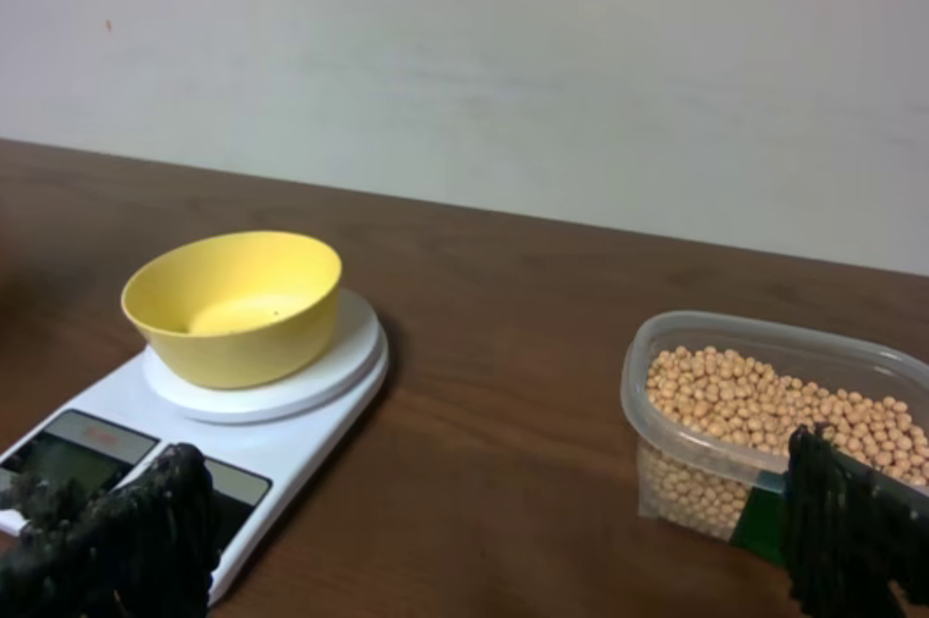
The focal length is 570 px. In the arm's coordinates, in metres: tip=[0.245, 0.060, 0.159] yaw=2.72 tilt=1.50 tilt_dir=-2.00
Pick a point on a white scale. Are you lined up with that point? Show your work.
White scale: pixel (266, 431)
Spot straight below the gripper: below the picture
Gap right in the picture ≈ -0.119 m
Gap up in the picture ≈ 0.169 m
Picture right, in the arm's axes = (cos(yaw), sin(yaw)) = (cos(2.72), sin(2.72)) = (-0.912, 0.409)
Picture up, in the arm's axes = (-sin(yaw), cos(yaw)) = (-0.409, -0.912)
Move = gap right * picture right + gap up * picture up = -0.119 * (-0.912, 0.409) + 0.169 * (-0.409, -0.912) = (0.039, -0.203) m
New position = tip + move = (0.245, 0.060) + (0.039, -0.203) = (0.284, -0.143) m
Length of the move = sqrt(0.039^2 + (-0.203)^2) = 0.207 m
Lined up (within 0.02 m)? 0.207 >= 0.02, so no
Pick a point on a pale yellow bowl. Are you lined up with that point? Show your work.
Pale yellow bowl: pixel (230, 301)
Spot straight below the gripper: below the picture
Gap right in the picture ≈ -0.167 m
Gap up in the picture ≈ 0.257 m
Picture right, in the arm's axes = (cos(yaw), sin(yaw)) = (cos(2.72), sin(2.72)) = (-0.912, 0.409)
Picture up, in the arm's axes = (-sin(yaw), cos(yaw)) = (-0.409, -0.912)
Move = gap right * picture right + gap up * picture up = -0.167 * (-0.912, 0.409) + 0.257 * (-0.409, -0.912) = (0.047, -0.303) m
New position = tip + move = (0.245, 0.060) + (0.047, -0.303) = (0.292, -0.243) m
Length of the move = sqrt(0.047^2 + (-0.303)^2) = 0.307 m
Lined up (within 0.02 m)? 0.307 >= 0.02, so no
